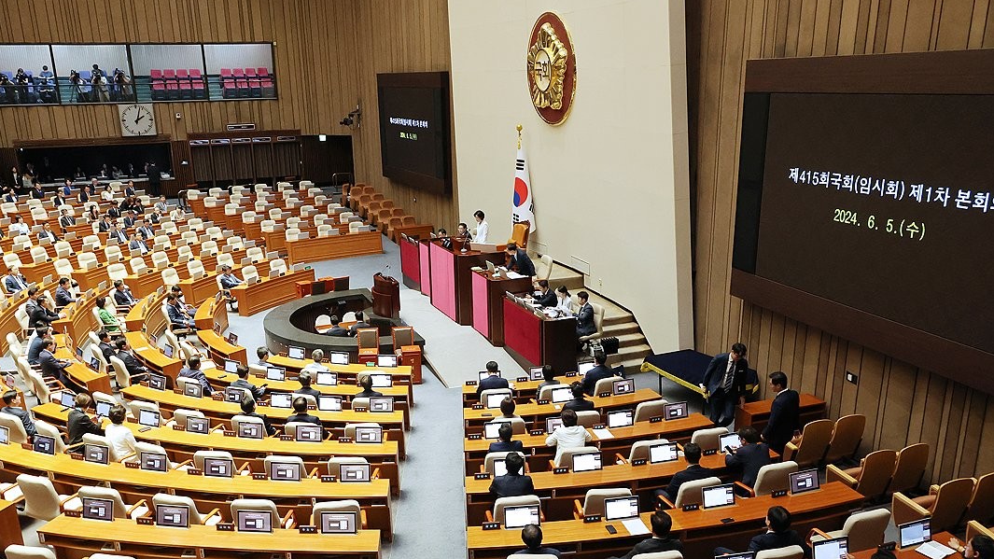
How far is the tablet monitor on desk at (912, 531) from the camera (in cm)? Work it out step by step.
Edges: (898, 533), (931, 533)
Actual size ≈ 23.4 cm
Apparent size = 931 - 898 = 33 px
Focal length ≈ 810 px
Depth = focal length · actual size / apparent size = 810 · 23.4 / 33 = 574.4 cm
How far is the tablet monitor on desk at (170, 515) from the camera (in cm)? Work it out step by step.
Edges: (155, 514), (189, 516)
Actual size ≈ 27.4 cm
Apparent size = √((189 - 155)² + (516 - 514)²) = 34 px
Depth = focal length · actual size / apparent size = 810 · 27.4 / 34 = 652.8 cm
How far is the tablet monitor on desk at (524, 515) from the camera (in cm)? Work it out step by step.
Edges: (503, 518), (540, 515)
Actual size ≈ 29.1 cm
Apparent size = √((540 - 503)² + (518 - 515)²) = 37 px
Depth = focal length · actual size / apparent size = 810 · 29.1 / 37 = 637.1 cm
